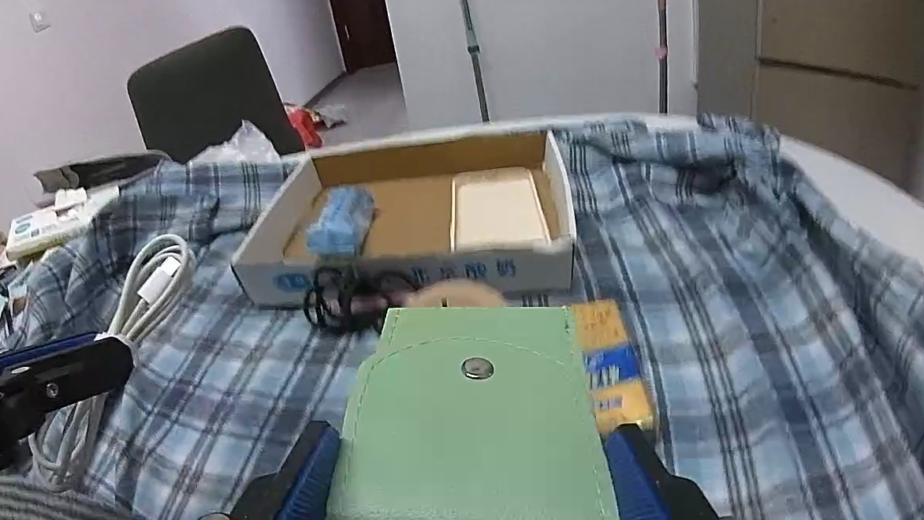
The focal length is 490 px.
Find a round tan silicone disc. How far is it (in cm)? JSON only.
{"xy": [459, 291], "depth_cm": 26.5}
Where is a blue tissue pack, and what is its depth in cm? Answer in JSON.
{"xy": [344, 219], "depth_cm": 36.8}
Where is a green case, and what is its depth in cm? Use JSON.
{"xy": [445, 454], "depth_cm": 11.6}
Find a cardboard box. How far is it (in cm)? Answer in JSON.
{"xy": [406, 177], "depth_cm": 46.1}
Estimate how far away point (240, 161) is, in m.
0.459
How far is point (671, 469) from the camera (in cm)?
21.0
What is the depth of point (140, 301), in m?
0.165
